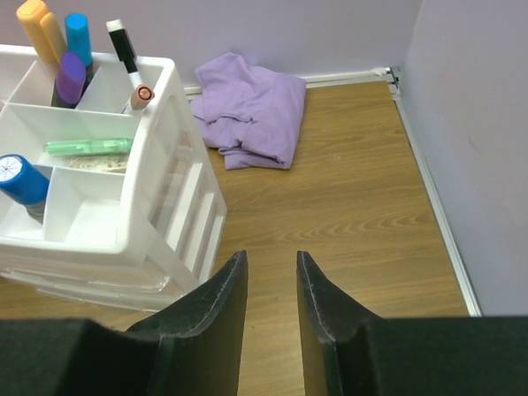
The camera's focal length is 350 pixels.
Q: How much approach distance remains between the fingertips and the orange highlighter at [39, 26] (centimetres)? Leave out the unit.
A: 18.7
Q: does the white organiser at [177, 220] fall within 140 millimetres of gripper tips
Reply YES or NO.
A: NO.
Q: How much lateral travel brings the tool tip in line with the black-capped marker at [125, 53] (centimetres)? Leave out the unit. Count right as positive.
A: -12.7
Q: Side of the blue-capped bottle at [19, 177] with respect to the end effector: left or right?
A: left
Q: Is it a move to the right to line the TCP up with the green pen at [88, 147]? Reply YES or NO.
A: NO.
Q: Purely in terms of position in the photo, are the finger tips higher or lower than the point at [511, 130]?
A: Lower.
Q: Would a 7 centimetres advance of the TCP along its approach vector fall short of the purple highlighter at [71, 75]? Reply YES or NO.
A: YES.
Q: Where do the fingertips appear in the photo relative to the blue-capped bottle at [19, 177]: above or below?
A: Below.
